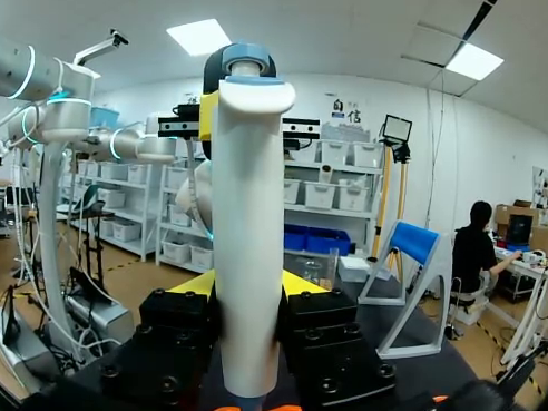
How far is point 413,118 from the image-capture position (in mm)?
2447

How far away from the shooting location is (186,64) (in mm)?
2601

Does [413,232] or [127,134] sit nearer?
[413,232]

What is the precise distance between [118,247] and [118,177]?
1017 millimetres

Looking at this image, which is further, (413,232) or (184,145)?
(184,145)

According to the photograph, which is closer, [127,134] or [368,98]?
[127,134]

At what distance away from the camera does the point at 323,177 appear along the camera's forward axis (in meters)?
2.037

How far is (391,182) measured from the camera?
8.205 ft

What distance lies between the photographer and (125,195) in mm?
3160

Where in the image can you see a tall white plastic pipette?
[247,238]

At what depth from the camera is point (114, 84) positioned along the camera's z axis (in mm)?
3051

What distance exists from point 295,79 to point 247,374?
10.199 ft

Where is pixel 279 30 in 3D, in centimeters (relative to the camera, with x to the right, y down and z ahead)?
(9.6, -171.3, 185.7)

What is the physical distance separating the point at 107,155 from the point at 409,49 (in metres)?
2.705

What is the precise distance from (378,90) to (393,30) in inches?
40.68

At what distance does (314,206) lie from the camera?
2.153 meters

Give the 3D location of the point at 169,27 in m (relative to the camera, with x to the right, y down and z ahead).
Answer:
(-1.045, -1.848, 1.743)

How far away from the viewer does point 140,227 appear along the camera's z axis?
3.016 metres
